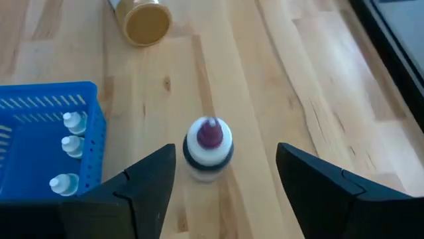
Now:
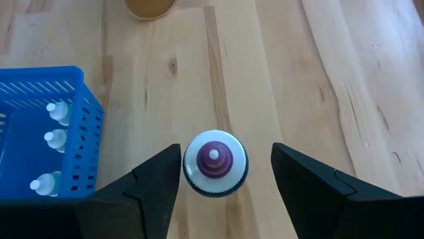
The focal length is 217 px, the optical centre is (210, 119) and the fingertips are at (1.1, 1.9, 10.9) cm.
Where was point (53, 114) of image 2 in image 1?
[68, 122]
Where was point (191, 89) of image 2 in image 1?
[184, 102]
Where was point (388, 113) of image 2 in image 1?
[342, 116]
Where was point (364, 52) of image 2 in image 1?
[320, 72]
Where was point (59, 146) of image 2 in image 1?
[73, 150]
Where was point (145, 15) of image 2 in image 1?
[141, 42]
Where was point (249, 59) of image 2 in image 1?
[231, 77]
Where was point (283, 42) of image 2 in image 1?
[258, 63]
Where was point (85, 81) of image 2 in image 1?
[97, 95]
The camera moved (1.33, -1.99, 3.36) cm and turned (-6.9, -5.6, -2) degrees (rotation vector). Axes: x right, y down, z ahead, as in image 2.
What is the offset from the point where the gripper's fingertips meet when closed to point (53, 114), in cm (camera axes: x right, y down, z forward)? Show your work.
Match in image 1: (68, 122)
Lens distortion: small
With the camera's turn undone = (68, 122) rotated by (6.9, 5.6, 2) degrees = (96, 92)
Disparity in x = 96 - 53 = 43 px
Pixels from centre = 96 - 210 = -114 px
Depth = (focal length · move right - pixels from centre · move ahead) / disparity = (217 · 1.33 - (-114) · 3.36) / 43 = (288.61 - (-383.04)) / 43 = 671.65 / 43 = 15.6 cm
Right of the camera = (x - centre x) · depth / focal length = (53 - 210) · 15.6 / 217 = -11.3 cm
Down from the camera = (y - centre y) · depth / focal length = (114 - 119) · 15.6 / 217 = -0.4 cm
From the fingertips = (right, down, depth) - fingertips = (-11.3, -0.4, 15.6) - (1.1, 1.9, 10.9) = (-12.4, -2.3, 4.7) cm
Between the fingers? no
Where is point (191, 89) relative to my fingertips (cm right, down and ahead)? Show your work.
Match in image 1: (184, 102)
Lens distortion: small
With the camera's turn undone = (184, 102) rotated by (6.9, 5.6, 2) degrees = (206, 75)
Disparity in x = 206 - 191 = 15 px
Pixels from centre = 206 - 210 = -4 px
Depth = (focal length · move right - pixels from centre · move ahead) / disparity = (217 · 1.33 - (-4) · 3.36) / 15 = (288.61 - (-13.44)) / 15 = 302.05 / 15 = 20.1 cm
Right of the camera = (x - centre x) · depth / focal length = (191 - 210) · 20.1 / 217 = -1.8 cm
Down from the camera = (y - centre y) · depth / focal length = (89 - 119) · 20.1 / 217 = -2.8 cm
From the fingertips = (right, down, depth) - fingertips = (-1.8, -2.8, 20.1) - (1.1, 1.9, 10.9) = (-2.9, -4.7, 9.2) cm
Between the fingers? no
